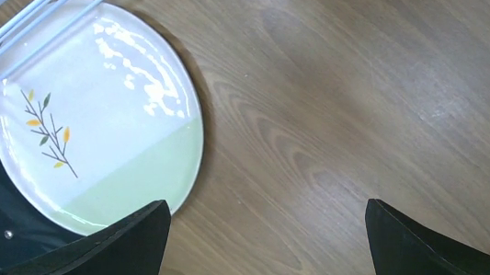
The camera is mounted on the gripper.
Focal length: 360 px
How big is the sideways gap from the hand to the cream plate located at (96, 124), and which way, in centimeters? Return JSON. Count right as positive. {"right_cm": -15.7}
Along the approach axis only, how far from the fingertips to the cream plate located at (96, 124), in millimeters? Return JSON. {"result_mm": 152}
